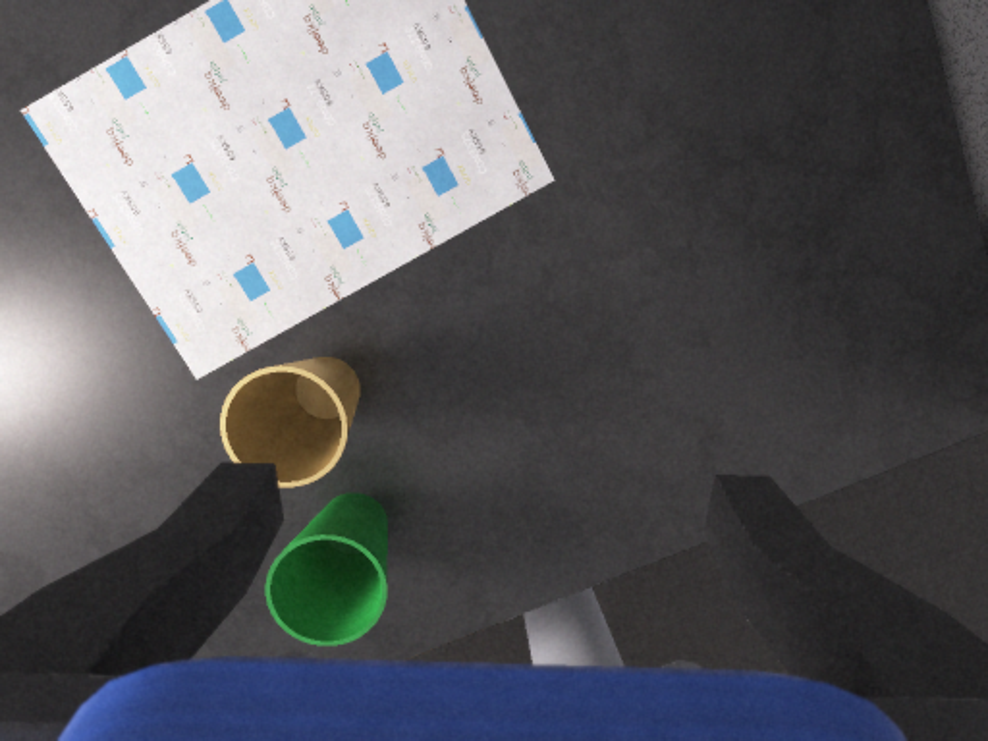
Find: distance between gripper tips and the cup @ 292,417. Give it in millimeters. Estimated at 347mm.
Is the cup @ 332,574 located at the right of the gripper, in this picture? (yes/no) No.
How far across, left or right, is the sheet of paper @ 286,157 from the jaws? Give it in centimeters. Should be 14.9cm to the left.
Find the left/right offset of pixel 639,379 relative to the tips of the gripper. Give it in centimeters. My estimate is 10.6cm to the right.
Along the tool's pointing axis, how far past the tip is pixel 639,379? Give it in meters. 0.328m.
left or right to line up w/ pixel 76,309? Should be left.
